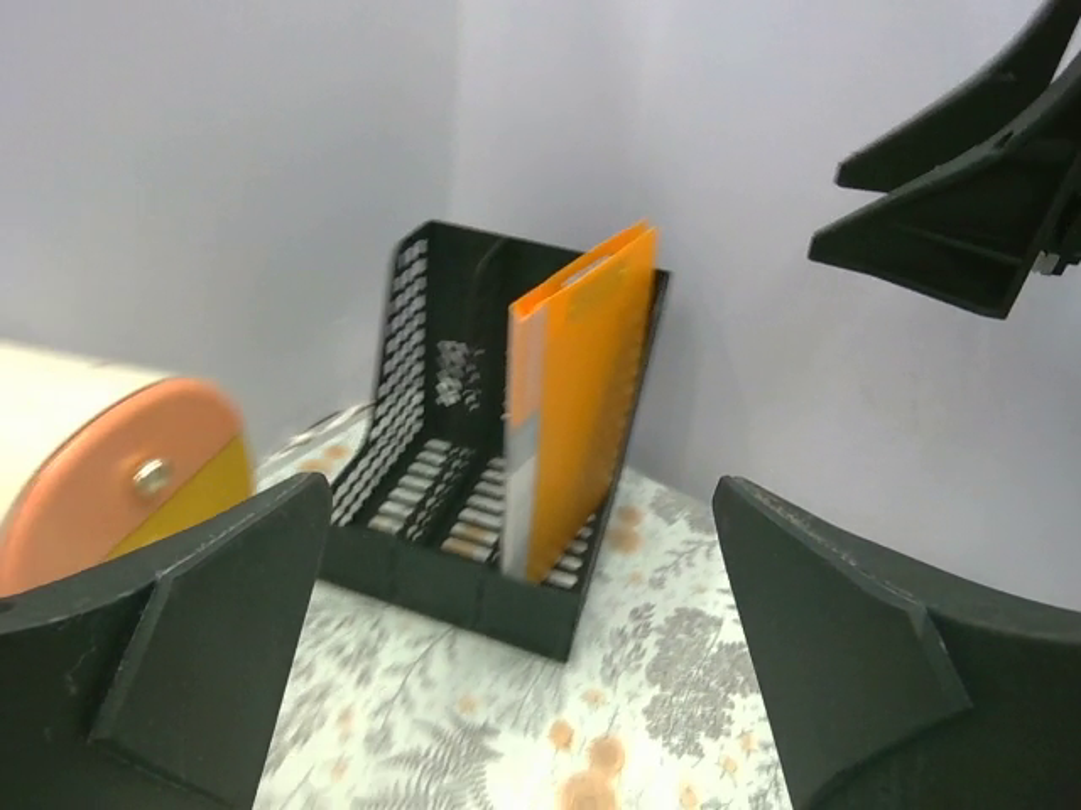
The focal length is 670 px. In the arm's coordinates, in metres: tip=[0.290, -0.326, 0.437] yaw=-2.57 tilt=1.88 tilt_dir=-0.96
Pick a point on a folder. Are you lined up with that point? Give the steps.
Folder: pixel (576, 329)
Spot straight below the gripper: below the image
Gap right in the image ≈ 0.048 m
Gap up in the image ≈ 0.326 m
Image right, in the arm's axes = (cos(yaw), sin(yaw)) = (cos(-2.57), sin(-2.57)) = (-0.841, -0.541)
Image up, in the arm's axes = (-sin(yaw), cos(yaw)) = (0.541, -0.841)
Move = gap right × image right + gap up × image up = 0.048 × (-0.841, -0.541) + 0.326 × (0.541, -0.841) = (0.136, -0.300) m
Goal = tip + move = (0.290, -0.326) + (0.136, -0.300) = (0.426, -0.626) m
Distance to move = √(0.136² + (-0.300)²) = 0.329 m
Lined up (within 0.02 m)? 0.329 ≥ 0.02, so no
